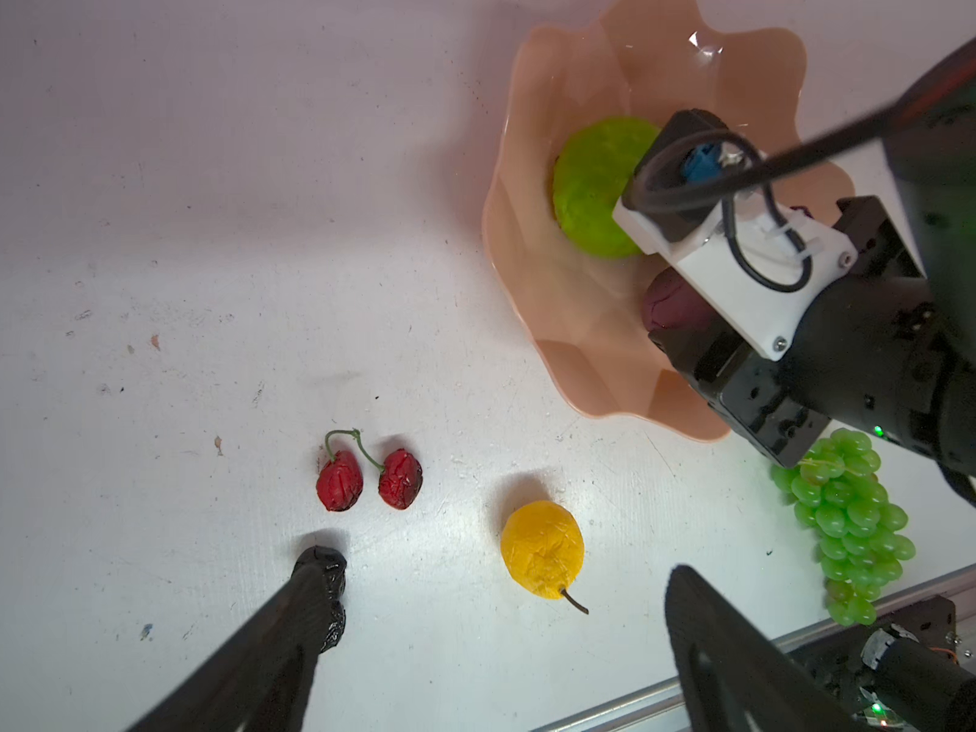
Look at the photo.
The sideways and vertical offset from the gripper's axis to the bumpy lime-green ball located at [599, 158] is 6.2 cm to the right and 7.9 cm up.
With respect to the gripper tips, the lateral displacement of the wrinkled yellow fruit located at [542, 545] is 3.3 cm to the right.
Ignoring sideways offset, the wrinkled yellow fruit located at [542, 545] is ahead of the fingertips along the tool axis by 11.5 cm.
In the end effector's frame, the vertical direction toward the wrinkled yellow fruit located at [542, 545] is down.
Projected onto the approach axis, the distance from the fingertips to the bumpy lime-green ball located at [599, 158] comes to 18.6 cm.
